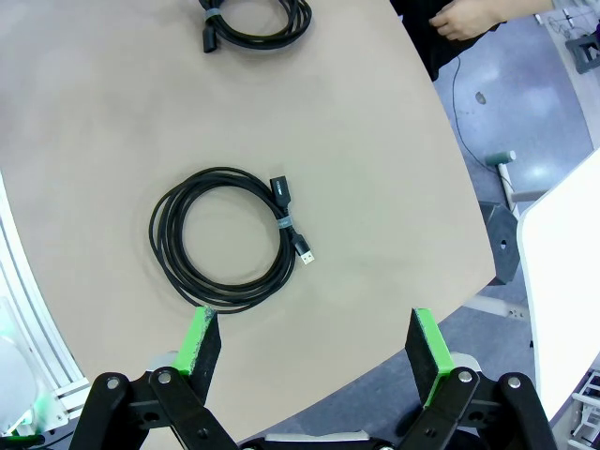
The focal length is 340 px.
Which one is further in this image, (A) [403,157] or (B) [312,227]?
(A) [403,157]

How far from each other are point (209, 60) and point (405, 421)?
1.709m

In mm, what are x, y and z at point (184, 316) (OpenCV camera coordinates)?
(-130, 93, 356)

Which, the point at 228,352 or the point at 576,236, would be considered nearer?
the point at 228,352

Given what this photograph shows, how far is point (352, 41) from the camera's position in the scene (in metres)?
0.420

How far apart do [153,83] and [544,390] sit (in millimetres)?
953

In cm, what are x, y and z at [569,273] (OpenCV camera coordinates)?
(61.7, 9.4, 60.3)

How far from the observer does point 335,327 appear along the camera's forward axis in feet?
1.348

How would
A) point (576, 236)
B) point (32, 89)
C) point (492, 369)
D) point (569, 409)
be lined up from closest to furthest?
point (32, 89) < point (576, 236) < point (492, 369) < point (569, 409)

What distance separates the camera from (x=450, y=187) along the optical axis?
46.7cm

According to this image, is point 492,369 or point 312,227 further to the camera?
point 492,369

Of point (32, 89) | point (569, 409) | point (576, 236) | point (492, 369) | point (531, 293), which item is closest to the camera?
point (32, 89)

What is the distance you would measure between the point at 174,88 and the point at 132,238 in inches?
7.00

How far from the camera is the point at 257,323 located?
1.253ft

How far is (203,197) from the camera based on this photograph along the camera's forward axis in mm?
365

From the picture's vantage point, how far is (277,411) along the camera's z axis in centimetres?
38.7

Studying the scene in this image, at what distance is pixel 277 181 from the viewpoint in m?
0.364

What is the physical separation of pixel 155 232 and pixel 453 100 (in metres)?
1.699

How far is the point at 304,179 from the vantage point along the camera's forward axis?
1.310 feet

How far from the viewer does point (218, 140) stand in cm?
36.9

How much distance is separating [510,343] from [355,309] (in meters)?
1.810

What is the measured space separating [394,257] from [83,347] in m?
0.402

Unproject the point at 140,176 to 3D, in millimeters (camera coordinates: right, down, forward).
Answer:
(-176, -61, 342)
